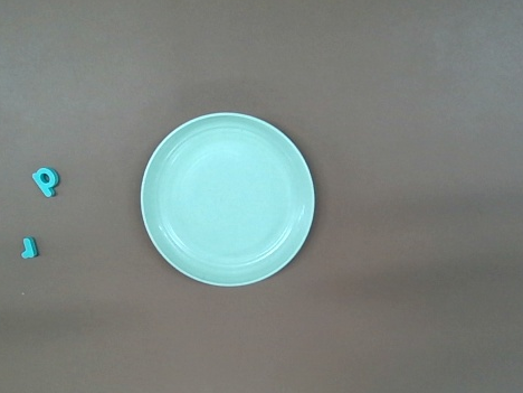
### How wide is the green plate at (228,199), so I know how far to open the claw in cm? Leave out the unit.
19.9

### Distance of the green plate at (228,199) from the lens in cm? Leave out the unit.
51.3

